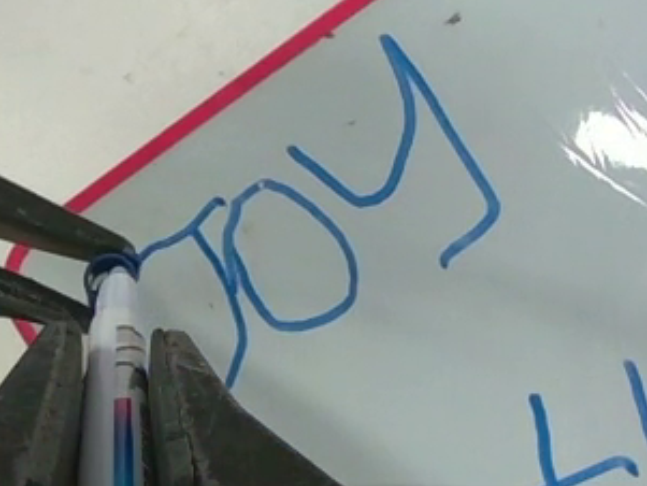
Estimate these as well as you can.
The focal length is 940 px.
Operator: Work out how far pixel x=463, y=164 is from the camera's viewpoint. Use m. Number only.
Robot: 0.298
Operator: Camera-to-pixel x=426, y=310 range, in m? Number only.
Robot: 0.308
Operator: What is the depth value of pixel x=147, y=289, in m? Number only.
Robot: 0.326
